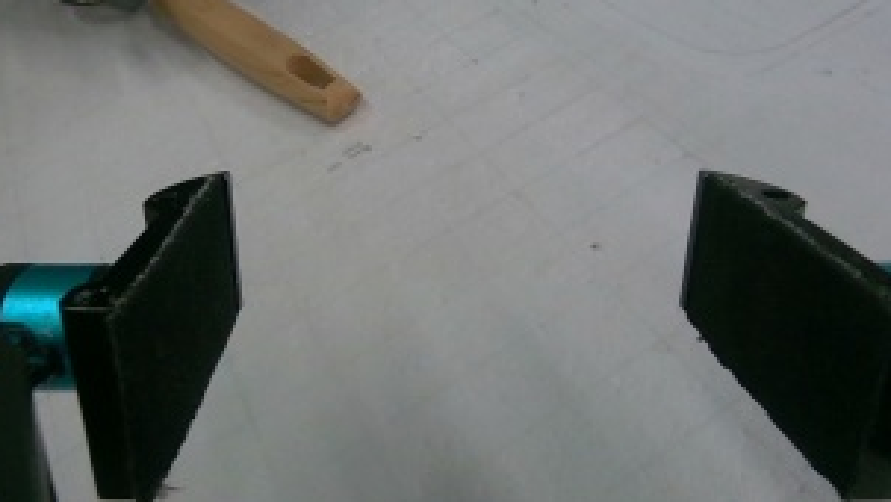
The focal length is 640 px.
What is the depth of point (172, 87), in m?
0.26
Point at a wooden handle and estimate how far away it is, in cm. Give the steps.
Position in the image: (240, 39)
Edges: (237, 70), (267, 26)
Span in pixels = √((267 - 237)² + (70 - 26)²) = 53 px
Real span ≈ 2.0 cm
Depth = focal length · real span / span in pixels = 640 · 2.0 / 53 = 24.2 cm
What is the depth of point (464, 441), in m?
0.15
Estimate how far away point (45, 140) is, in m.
0.25
